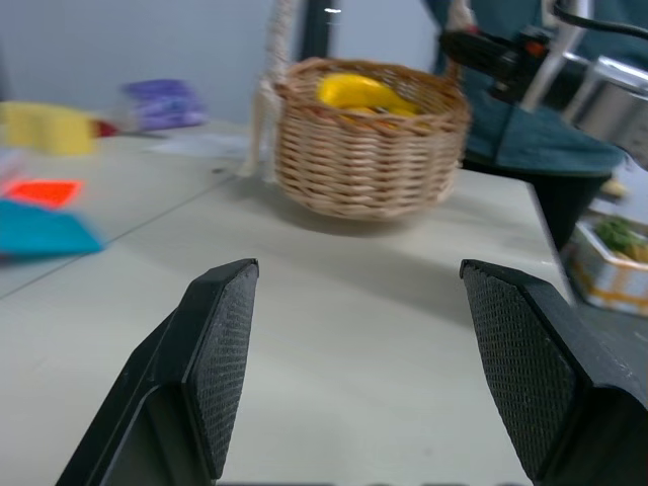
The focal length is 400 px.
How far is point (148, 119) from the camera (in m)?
0.623
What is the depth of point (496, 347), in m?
0.086
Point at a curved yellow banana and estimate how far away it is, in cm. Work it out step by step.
Pixel: (342, 90)
Edges: (366, 105), (367, 77)
Size in pixels = sqrt((367 - 366)**2 + (105 - 77)**2) = 28 px
Real size ~ 3.0 cm
Distance from the camera = focal length * real size / size in pixels = 400 * 3.0 / 28 = 42.9 cm
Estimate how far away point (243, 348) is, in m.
0.090
